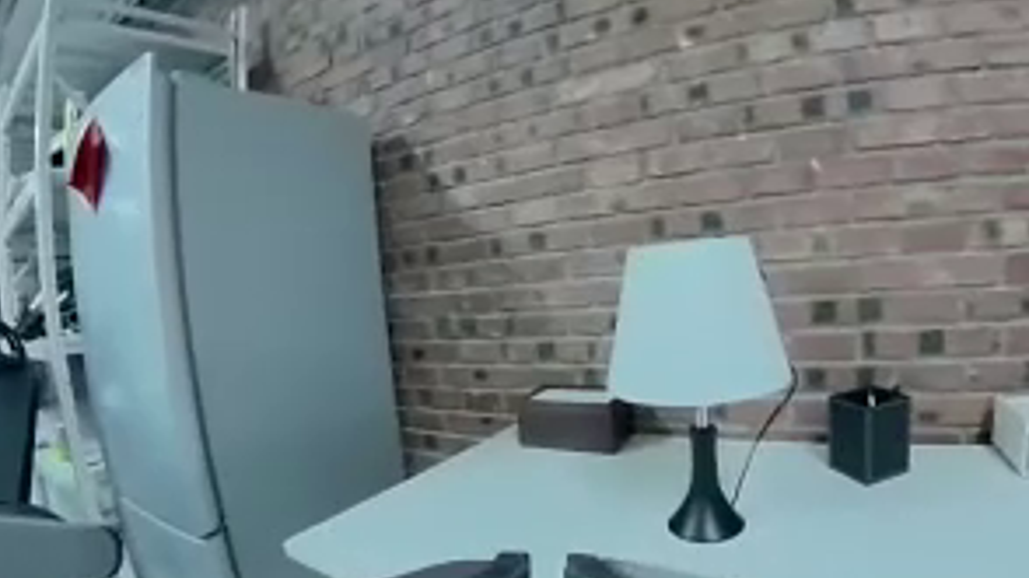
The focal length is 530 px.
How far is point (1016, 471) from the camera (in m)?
0.587
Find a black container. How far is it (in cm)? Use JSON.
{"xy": [869, 422], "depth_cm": 65.4}
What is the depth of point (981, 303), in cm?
71.1
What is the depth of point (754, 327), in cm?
53.9
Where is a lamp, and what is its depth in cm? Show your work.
Location: (698, 341)
Edge pixels: (610, 390), (778, 390)
Size in pixels = 778 - 610 = 168 px
Physical size ≈ 18.4 cm
Depth = focal length * physical size / size in pixels = 530 * 18.4 / 168 = 58.0 cm
